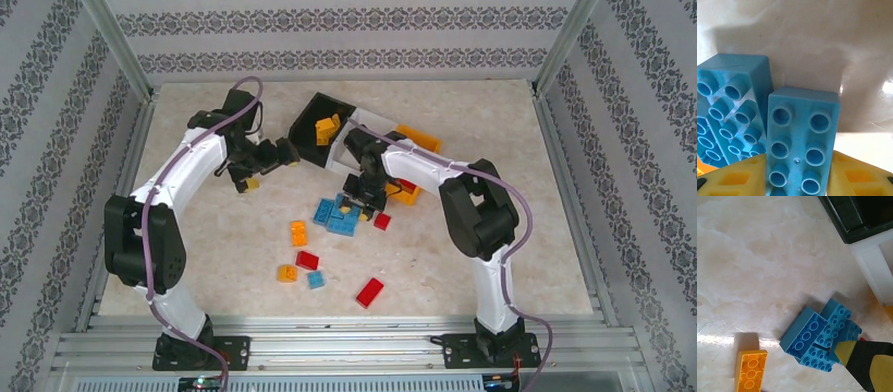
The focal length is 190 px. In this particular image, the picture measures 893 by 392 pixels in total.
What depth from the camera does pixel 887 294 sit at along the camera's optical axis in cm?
26.3

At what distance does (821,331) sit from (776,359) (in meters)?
0.075

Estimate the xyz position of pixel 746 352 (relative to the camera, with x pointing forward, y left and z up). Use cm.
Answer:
(21.3, 5.7, -6.9)

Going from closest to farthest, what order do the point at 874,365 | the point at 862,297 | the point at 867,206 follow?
the point at 874,365 → the point at 867,206 → the point at 862,297

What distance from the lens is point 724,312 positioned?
203 mm

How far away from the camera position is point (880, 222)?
0.627ft

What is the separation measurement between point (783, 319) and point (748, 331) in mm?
48

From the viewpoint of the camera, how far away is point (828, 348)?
27.8 centimetres

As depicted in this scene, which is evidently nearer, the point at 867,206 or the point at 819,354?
the point at 867,206

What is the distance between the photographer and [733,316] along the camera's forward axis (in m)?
0.209

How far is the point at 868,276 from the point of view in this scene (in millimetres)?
247

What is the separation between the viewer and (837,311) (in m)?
0.256

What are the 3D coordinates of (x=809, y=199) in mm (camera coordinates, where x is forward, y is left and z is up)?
(206, -16, 105)

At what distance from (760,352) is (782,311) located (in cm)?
5.7

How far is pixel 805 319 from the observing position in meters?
0.236

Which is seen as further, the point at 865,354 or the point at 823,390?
the point at 823,390

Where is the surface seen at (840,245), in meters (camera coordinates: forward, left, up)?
(0.246, -0.058, 0.062)

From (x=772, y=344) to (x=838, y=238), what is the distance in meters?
0.162

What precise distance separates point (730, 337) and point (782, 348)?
0.222ft

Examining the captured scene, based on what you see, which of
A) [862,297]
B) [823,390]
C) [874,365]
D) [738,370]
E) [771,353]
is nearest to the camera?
[874,365]

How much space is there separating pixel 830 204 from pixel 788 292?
0.352ft

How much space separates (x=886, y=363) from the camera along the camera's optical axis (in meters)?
0.085

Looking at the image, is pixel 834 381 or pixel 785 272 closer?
pixel 785 272
